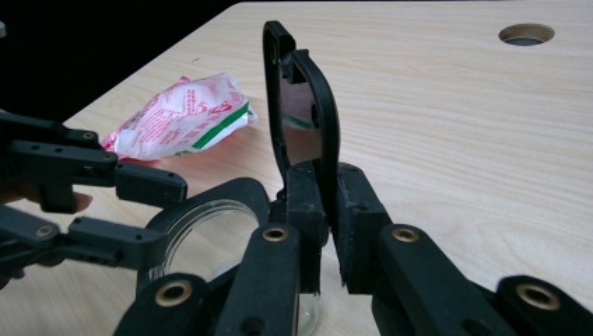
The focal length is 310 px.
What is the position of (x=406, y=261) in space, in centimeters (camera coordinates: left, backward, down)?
(-2.2, -6.0, 1.9)

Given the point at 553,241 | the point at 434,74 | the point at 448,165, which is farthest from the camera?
the point at 434,74

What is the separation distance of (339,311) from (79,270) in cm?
23.4

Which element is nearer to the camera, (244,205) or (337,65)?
(244,205)

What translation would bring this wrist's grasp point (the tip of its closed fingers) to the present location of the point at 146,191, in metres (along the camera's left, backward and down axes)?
(0.095, -0.061, 0.007)

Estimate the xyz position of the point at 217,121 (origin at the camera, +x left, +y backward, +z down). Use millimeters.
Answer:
(70, -273, -42)

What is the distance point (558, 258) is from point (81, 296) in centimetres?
34.6

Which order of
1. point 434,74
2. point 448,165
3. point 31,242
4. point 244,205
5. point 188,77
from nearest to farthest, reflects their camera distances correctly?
1. point 31,242
2. point 244,205
3. point 448,165
4. point 434,74
5. point 188,77

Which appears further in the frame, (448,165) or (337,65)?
(337,65)

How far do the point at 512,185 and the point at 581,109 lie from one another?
0.333ft

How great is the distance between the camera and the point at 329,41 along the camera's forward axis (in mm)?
433

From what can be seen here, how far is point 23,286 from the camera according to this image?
10.76 inches

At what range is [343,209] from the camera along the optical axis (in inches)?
3.19

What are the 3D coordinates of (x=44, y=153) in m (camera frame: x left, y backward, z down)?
(0.134, -0.161, -0.008)

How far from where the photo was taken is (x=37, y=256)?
0.126m

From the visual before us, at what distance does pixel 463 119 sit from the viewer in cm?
27.2

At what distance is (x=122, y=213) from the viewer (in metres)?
0.304

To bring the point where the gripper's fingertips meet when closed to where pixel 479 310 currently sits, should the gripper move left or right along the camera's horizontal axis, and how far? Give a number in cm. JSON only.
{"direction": "right", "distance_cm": 2.1}

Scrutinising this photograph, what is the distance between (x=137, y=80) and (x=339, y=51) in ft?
1.132

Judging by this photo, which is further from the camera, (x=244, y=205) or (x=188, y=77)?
(x=188, y=77)

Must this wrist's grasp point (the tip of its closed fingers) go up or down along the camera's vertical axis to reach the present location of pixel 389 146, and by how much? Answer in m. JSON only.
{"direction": "up", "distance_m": 0.026}

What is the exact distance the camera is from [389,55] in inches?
14.59

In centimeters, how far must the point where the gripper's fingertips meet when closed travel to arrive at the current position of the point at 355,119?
21.0

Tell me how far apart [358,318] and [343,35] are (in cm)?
37.8

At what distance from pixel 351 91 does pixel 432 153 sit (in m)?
0.124

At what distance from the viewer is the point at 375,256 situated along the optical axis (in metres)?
0.074

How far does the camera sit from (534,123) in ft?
0.817
